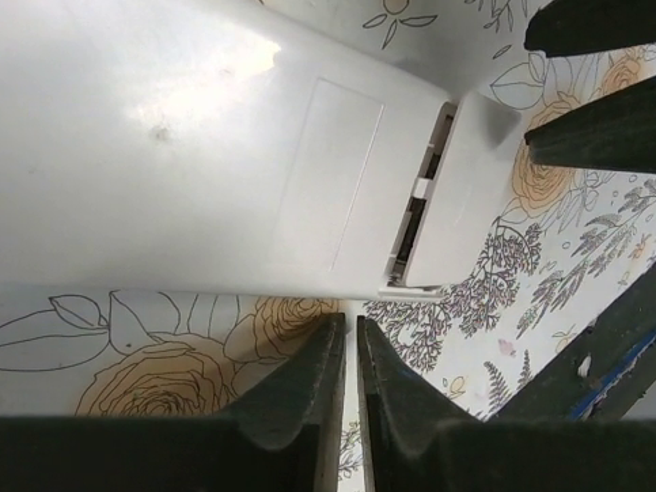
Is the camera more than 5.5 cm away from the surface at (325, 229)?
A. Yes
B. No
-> A.
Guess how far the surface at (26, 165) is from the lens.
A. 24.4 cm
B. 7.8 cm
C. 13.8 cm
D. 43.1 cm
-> B.
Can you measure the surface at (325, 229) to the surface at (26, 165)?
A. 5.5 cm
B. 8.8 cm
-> A.
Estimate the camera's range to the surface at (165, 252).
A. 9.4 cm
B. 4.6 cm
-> A.
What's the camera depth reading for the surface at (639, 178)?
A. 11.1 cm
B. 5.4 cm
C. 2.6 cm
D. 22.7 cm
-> D.
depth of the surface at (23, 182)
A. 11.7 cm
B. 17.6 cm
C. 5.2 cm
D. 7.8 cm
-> D.
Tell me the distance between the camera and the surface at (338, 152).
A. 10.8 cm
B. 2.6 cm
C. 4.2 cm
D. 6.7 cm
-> A.
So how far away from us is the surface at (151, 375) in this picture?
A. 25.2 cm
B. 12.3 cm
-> B.
